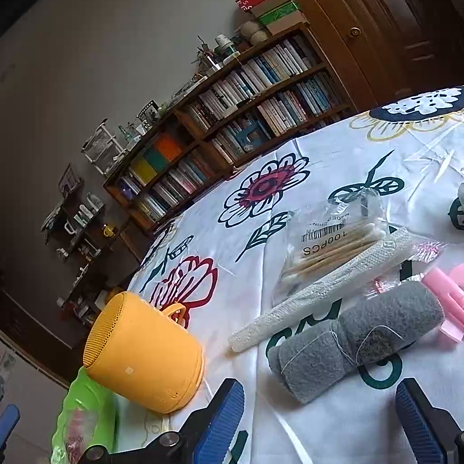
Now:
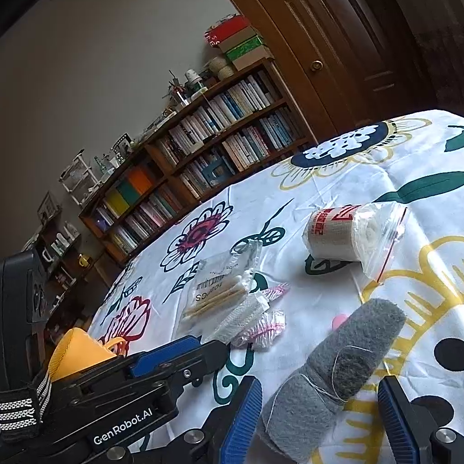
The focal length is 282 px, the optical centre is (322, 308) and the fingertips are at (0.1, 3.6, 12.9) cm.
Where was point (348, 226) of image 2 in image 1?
out of view
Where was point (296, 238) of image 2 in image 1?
[426, 189]
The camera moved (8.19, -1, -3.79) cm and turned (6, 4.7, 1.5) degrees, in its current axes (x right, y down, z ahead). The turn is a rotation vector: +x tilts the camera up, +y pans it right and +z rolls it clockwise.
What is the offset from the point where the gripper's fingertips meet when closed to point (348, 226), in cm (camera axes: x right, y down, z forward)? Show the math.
Match in image 1: out of view, so can't triangulate
Estimated depth ~ 16.4 cm
Right of the camera ~ 1.6 cm
Down from the camera ~ -5.0 cm
From the fingertips = (right, down, depth) - fingertips = (1.6, -5.0, 16.4) - (0.1, 3.6, 12.9) = (1.5, -8.6, 3.5) cm
If I closed now, would that point be between the fingertips? no
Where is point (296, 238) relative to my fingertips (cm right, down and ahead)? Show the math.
Match in image 1: (426, 189)
Lens distortion: too large to triangulate
Estimated depth ~ 24.2 cm
Right of the camera ~ -2.2 cm
Down from the camera ~ -6.2 cm
From the fingertips = (right, down, depth) - fingertips = (-2.2, -6.2, 24.2) - (0.1, 3.6, 12.9) = (-2.3, -9.8, 11.3) cm
If I closed now, would that point be between the fingertips? no
